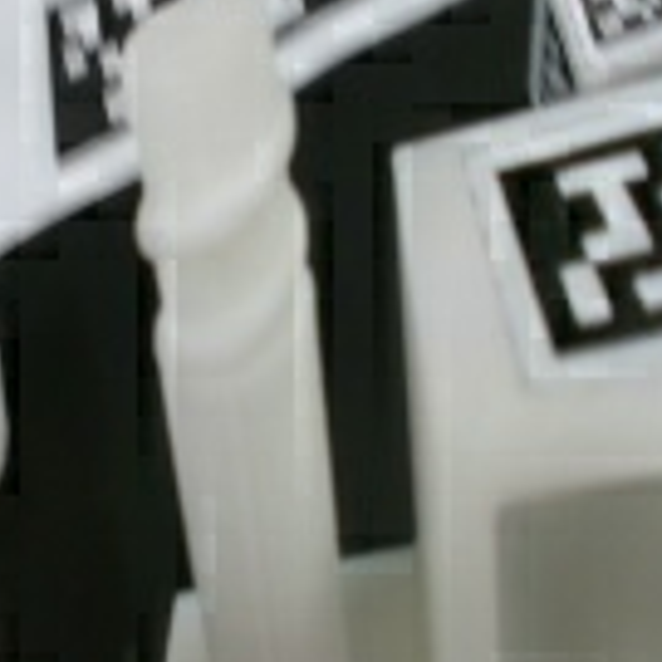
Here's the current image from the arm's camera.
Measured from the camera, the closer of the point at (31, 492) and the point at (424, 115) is the point at (31, 492).
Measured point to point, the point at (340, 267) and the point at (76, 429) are 7.7 centimeters apart.
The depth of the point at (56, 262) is 22.9 centimeters.
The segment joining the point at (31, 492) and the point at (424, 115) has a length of 12.6 centimeters.
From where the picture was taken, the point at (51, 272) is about 22.7 centimeters away.
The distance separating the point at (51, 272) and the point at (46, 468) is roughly 4.0 centimeters.
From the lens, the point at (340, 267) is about 21.5 centimeters away.
